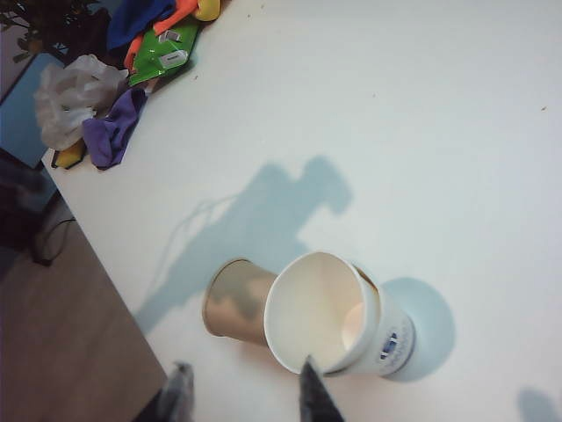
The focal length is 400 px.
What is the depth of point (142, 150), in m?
0.735
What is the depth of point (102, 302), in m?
2.009
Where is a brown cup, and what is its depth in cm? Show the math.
Pixel: (237, 292)
Edge pixels: (233, 337), (244, 258)
Span in the image = sqrt((244 - 233)**2 + (337 - 258)**2) = 80 px
Physical span ~ 7.2 cm
Distance from the camera = focal length * physical span / span in the image = 400 * 7.2 / 80 = 36.0 cm
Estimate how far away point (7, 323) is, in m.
2.550
